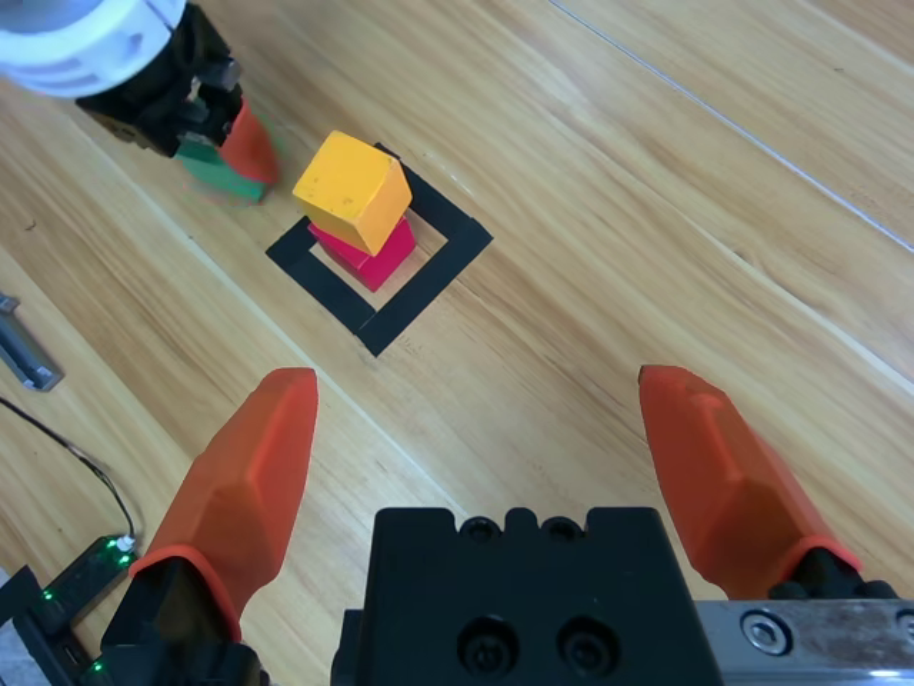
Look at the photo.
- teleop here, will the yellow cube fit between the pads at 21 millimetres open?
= no
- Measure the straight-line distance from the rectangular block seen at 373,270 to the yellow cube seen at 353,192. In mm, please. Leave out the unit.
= 63
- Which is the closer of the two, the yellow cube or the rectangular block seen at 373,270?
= yellow cube
